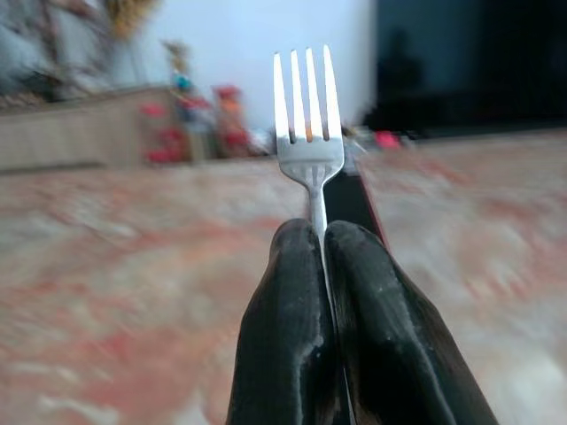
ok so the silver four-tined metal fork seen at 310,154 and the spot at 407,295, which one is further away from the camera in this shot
I'd go with the silver four-tined metal fork seen at 310,154.
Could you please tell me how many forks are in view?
One fork
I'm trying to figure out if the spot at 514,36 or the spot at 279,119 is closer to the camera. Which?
Closer: the spot at 279,119
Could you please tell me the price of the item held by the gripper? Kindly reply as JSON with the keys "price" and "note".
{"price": null, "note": "The price can't be told from the photo."}
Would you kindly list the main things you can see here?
A fork, black gripper fingers, a mottled red and cream surface, blurry red items in the background, a large dark panel
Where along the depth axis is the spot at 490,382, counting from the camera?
It's about 21.3 cm away.
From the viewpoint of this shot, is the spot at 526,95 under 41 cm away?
No
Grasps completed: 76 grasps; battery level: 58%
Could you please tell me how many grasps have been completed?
76 grasps have been completed.
